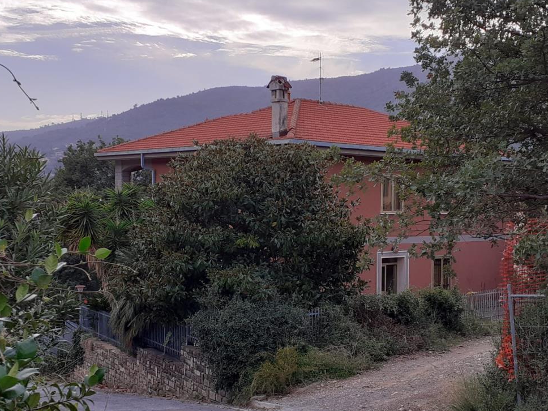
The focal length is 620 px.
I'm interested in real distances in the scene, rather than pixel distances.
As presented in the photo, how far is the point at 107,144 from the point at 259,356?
41.1 metres

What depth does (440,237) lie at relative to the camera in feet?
24.0

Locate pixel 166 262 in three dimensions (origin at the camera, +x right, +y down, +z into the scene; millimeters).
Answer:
(-2373, 1259, 13798)

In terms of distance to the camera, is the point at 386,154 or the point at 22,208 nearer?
the point at 22,208

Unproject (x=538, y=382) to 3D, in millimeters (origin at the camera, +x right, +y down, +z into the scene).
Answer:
(3281, 2193, 7720)

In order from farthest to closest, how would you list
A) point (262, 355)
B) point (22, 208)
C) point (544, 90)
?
1. point (262, 355)
2. point (544, 90)
3. point (22, 208)

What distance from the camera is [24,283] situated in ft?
9.22

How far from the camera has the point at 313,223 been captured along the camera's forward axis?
14.1 metres

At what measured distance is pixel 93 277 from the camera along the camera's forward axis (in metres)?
25.6

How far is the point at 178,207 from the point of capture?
1403 centimetres

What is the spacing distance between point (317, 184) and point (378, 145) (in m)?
7.47

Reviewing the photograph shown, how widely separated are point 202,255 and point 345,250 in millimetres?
3478

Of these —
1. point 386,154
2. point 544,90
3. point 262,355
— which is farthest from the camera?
point 262,355

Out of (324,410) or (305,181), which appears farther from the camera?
(305,181)

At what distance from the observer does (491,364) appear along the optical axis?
31.9ft

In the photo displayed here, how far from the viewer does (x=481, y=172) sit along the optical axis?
694 cm

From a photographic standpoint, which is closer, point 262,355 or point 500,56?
point 500,56

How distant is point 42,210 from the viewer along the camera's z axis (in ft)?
22.7

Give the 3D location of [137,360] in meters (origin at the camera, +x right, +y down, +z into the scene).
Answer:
(-3.61, 4.10, 16.44)

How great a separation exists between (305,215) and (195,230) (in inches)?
99.1

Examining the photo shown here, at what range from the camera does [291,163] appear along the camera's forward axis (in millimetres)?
14601

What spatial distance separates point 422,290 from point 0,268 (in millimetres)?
14302

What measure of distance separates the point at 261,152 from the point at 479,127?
700 centimetres
